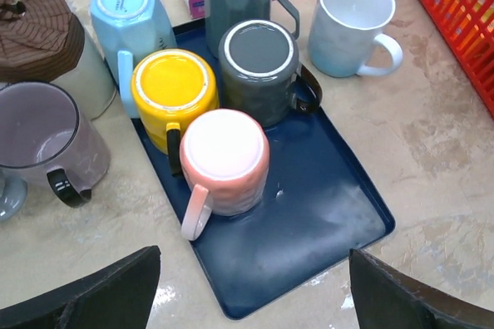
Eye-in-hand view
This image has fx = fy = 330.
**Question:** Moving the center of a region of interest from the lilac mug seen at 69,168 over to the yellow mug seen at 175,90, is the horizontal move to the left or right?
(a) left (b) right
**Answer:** (b)

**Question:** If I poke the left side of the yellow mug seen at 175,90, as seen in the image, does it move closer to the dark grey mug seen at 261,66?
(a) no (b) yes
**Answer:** (b)

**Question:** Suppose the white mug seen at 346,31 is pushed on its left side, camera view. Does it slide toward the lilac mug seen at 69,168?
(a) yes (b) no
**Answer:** (b)

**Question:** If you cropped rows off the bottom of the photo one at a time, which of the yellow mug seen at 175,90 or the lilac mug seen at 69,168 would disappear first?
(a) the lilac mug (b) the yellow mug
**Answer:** (a)

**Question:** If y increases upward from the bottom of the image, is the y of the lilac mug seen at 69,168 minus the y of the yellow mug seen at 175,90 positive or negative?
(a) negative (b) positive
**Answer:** (a)

